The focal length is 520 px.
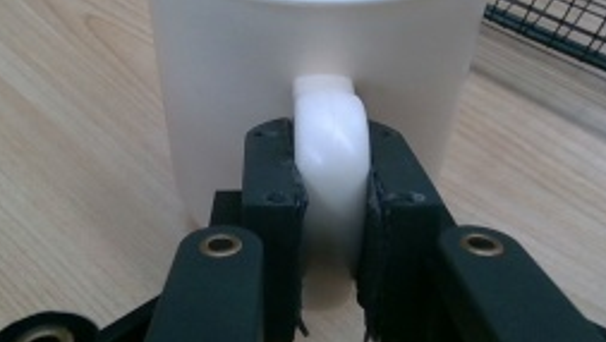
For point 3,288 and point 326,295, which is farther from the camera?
point 3,288

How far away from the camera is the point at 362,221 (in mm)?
81

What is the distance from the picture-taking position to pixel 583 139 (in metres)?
0.195

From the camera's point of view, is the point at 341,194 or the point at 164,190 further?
the point at 164,190

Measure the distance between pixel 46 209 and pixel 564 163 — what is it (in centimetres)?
18.2

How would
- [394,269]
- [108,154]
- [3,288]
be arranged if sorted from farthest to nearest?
[108,154] > [3,288] > [394,269]

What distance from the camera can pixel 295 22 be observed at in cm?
8.0

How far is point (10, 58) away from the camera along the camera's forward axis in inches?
8.49

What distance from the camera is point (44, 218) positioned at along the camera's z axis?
0.175 metres

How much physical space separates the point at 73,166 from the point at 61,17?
3.38 inches

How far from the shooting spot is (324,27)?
0.264 feet

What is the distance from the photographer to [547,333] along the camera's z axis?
0.056m

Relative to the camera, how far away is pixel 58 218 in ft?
0.575

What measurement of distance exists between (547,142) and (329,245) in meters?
0.142

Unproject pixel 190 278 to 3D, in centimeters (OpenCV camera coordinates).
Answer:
(-1.3, 1.3, 6.2)

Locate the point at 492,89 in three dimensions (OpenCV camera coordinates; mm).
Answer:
(74, -32, 207)

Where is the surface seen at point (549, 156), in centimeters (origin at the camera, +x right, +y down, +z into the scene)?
(8.8, -0.5, 19.1)

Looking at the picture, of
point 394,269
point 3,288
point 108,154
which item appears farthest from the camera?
point 108,154

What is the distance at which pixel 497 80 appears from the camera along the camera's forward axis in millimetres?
210

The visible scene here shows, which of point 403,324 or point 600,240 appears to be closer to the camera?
point 403,324

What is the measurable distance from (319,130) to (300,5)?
1.9cm

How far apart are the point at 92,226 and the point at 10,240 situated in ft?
0.089

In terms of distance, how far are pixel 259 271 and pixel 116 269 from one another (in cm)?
11.7
